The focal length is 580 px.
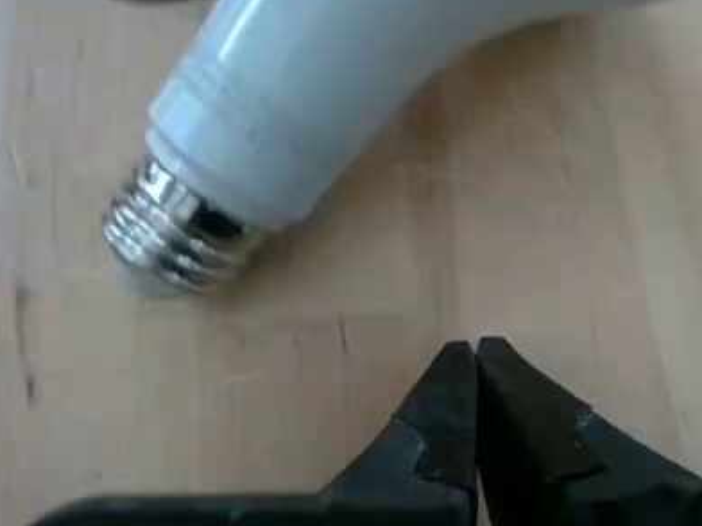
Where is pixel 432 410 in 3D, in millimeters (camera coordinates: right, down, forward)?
(11, 19, 74)

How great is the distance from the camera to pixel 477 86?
0.426 ft

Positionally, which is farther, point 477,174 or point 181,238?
point 477,174

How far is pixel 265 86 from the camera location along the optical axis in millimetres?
89

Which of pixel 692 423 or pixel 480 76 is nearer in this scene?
pixel 692 423

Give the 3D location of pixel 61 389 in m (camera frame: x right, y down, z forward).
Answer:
(-0.054, 0.024, 0.116)

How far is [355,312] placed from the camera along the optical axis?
115 mm

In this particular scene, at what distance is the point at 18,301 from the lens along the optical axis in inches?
4.74

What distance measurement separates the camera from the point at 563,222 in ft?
0.390

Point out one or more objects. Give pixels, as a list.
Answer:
- lightbulb (380, 61)

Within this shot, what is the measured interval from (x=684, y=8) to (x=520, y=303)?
83mm

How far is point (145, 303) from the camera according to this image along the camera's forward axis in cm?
12.1

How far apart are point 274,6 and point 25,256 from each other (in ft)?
0.245

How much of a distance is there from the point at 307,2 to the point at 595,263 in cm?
7.4

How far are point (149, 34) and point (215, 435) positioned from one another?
8.8cm

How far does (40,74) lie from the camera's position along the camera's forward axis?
0.135 meters

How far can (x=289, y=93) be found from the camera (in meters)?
0.090
